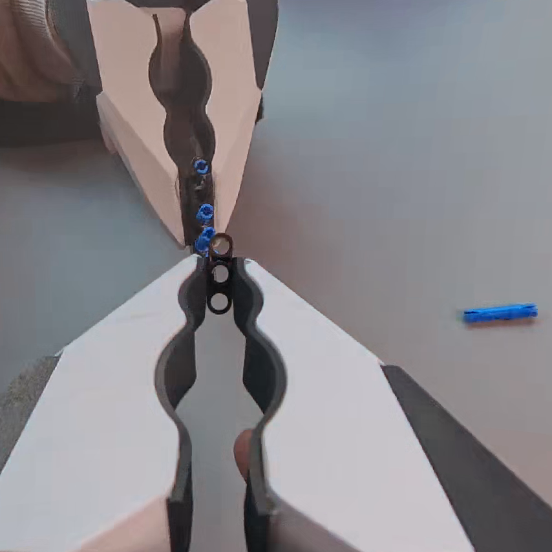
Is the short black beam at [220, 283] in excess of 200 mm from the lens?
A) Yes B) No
B) No
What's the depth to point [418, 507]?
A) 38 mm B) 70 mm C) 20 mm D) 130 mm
B) 70 mm
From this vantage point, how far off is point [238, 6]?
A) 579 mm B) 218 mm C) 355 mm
B) 218 mm
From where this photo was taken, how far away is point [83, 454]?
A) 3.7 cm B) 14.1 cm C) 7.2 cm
C) 7.2 cm
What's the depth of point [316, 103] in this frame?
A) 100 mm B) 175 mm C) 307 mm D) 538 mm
C) 307 mm
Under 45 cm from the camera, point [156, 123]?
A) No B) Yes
B) Yes
